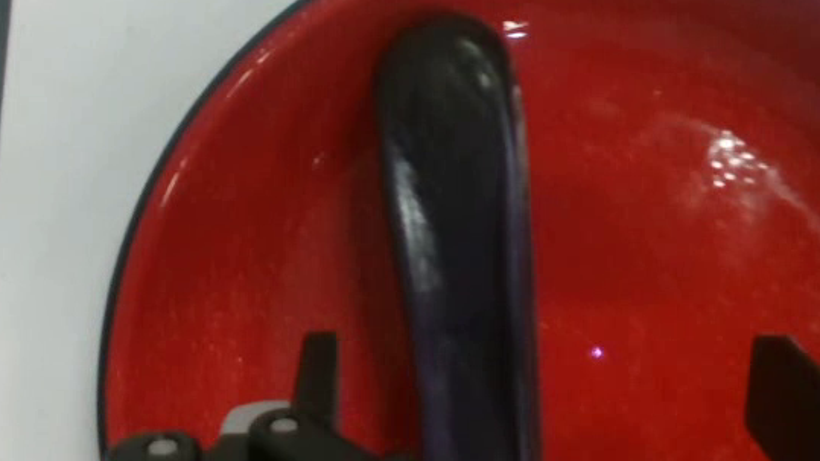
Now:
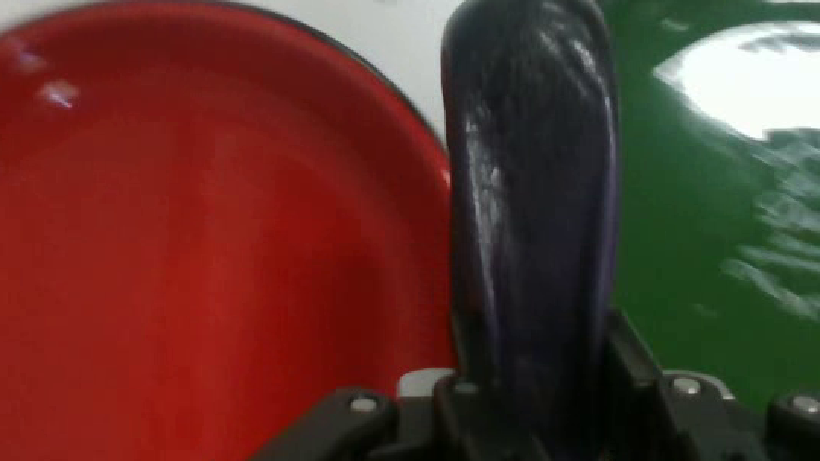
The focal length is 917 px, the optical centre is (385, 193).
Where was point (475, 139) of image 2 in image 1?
moved
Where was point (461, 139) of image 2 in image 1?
moved
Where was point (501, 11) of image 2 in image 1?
moved
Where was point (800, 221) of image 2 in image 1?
out of view
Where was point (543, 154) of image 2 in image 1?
moved
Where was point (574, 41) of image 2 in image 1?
moved
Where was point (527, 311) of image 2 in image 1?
moved
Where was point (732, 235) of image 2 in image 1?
out of view
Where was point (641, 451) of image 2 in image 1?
on the gripper
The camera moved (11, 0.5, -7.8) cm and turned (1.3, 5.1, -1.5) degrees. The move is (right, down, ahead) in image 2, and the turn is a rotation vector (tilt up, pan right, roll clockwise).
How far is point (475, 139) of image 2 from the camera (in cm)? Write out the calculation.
In image 1: it moved, so can't triangulate
Depth by eye ≈ 16.3 cm
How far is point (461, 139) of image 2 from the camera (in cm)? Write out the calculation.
In image 1: it moved, so can't triangulate
Depth by eye ≈ 16.4 cm
